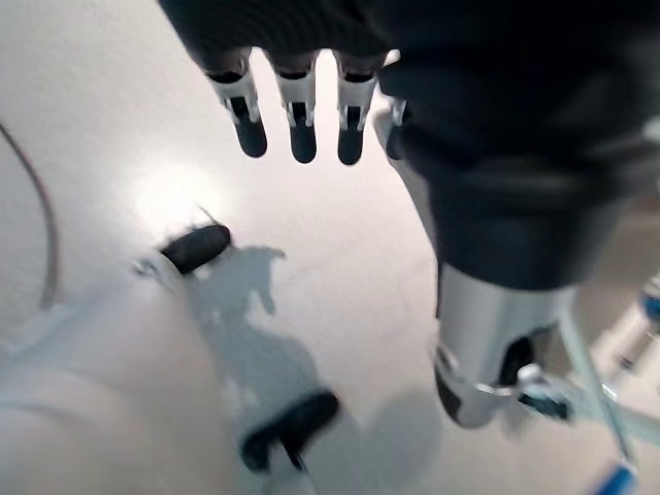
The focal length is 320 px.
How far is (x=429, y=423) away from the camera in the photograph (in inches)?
28.22

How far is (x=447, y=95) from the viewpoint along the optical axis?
64 mm

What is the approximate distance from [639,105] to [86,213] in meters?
0.676

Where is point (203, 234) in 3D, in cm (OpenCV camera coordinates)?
(-23.2, -5.5, 55.9)

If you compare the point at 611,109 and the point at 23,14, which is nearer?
the point at 611,109

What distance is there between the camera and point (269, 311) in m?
0.595

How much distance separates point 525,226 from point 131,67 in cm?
70.4

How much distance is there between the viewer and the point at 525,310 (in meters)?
0.108

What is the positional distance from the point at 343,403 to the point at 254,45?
0.652m

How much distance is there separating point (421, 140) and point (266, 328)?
551mm

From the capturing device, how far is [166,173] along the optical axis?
576mm

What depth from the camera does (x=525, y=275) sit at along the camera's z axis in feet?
0.320

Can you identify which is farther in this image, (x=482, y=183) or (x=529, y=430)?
(x=529, y=430)

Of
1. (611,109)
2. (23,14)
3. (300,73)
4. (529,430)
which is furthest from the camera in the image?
(529,430)

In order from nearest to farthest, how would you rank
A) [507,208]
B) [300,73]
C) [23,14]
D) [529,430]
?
[507,208] < [300,73] < [23,14] < [529,430]

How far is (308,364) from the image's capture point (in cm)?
61.6

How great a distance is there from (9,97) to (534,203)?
750mm

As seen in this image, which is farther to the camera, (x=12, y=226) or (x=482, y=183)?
(x=12, y=226)

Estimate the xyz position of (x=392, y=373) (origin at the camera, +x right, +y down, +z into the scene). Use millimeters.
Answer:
(117, 229, 683)

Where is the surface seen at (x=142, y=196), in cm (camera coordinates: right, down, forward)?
(-34.1, -12.3, 56.5)

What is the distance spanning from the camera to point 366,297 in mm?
665

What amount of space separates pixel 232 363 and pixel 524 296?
0.553m

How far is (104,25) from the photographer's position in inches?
21.18
